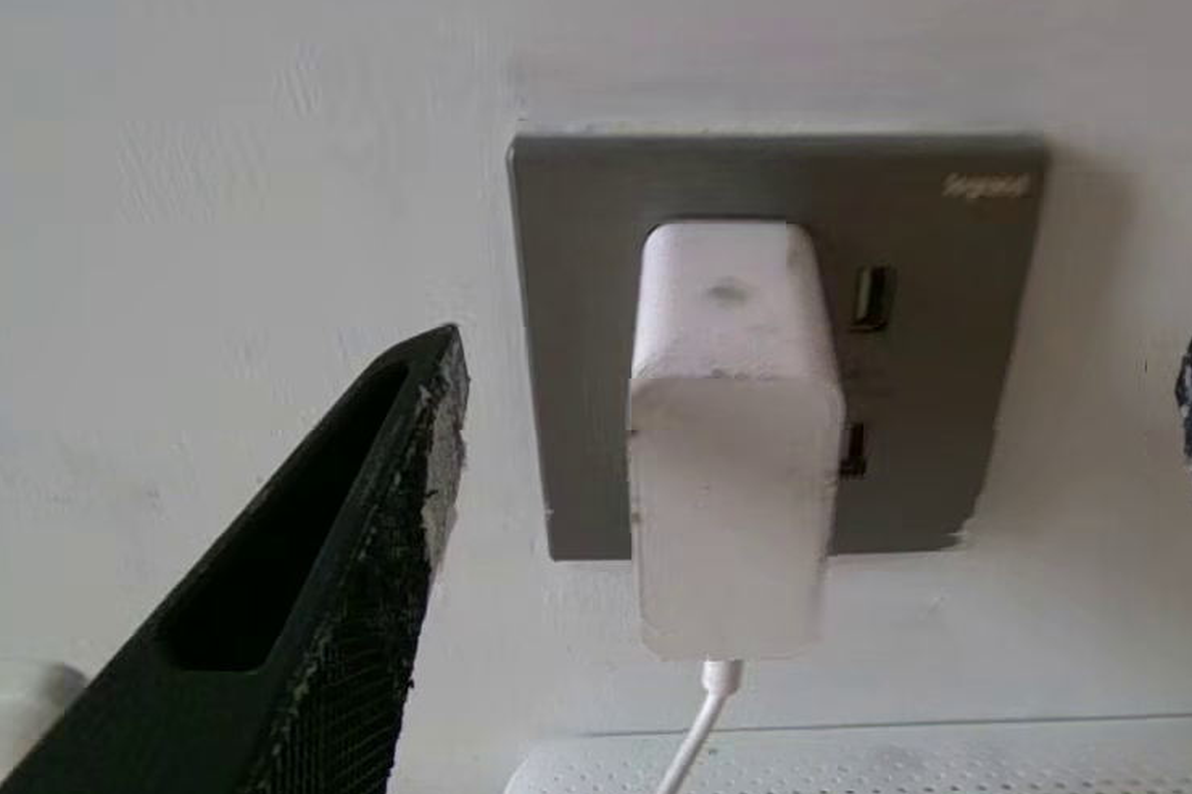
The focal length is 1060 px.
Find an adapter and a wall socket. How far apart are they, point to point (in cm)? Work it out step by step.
Adapter: at (736, 456), depth ≈ 13.9 cm
Wall socket: at (975, 295), depth ≈ 17.9 cm
Offset in the image plane ≈ 4.8 cm
Depth offset = 17.9 - 13.9 = 4.0 cm
Distance = √(offset in the image plane² + depth offset²) = √(4.8² + 4.0²) = 6.2 cm
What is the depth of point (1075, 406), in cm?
20.4
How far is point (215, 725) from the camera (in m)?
0.071
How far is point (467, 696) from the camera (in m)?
0.250
